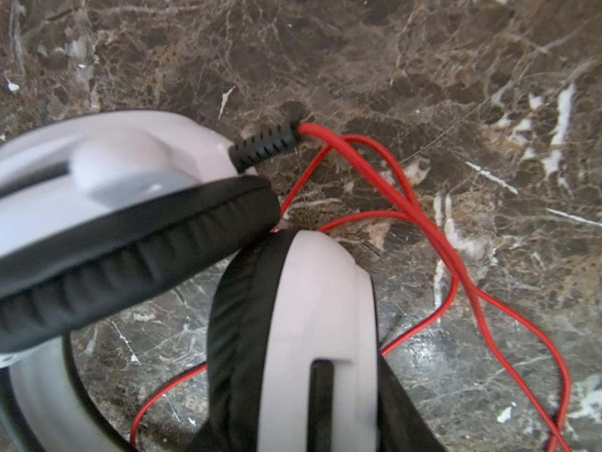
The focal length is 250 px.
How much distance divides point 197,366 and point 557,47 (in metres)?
0.263

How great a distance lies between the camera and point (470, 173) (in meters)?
0.127

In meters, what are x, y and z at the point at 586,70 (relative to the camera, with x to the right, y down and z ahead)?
(0.135, -0.069, 0.111)

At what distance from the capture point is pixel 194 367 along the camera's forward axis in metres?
0.179

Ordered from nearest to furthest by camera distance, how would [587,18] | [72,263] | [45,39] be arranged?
[72,263] → [587,18] → [45,39]

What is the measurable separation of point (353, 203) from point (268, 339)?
9.4 centimetres

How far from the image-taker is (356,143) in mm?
135

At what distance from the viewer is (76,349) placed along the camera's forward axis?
0.636ft

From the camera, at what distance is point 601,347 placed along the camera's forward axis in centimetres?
13.1

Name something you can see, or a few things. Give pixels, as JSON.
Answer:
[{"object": "thin red cable", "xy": [442, 242]}]

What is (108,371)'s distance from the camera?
0.631ft

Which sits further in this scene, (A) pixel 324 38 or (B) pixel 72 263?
(A) pixel 324 38

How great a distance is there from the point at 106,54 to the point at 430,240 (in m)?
0.208

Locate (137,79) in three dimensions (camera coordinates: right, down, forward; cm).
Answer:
(-9.3, -7.9, 15.0)

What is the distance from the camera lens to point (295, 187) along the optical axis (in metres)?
0.144

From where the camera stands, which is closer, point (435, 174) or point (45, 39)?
point (435, 174)

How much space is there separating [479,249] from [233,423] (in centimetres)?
13.8

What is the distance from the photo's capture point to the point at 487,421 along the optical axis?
0.150m
